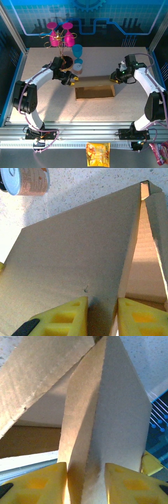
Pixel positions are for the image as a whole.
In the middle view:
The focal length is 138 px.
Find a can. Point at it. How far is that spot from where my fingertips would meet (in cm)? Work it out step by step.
Where the fingertips would meet: pixel (102, 304), depth ≈ 9.3 cm
Can: pixel (23, 181), depth ≈ 25.3 cm
Forward = object depth - fingertip depth = 25.3 - 9.3 = 16.0 cm
Right of the fingertips ≈ -14.6 cm
Down from the fingertips ≈ -16.9 cm
Total distance = √(forward² + right² + down²) = √(16.0² + (-14.6)² + (-16.9)²) = 27.5 cm
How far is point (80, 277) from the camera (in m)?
0.114
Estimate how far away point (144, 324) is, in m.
0.059
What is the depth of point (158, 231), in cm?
13.3
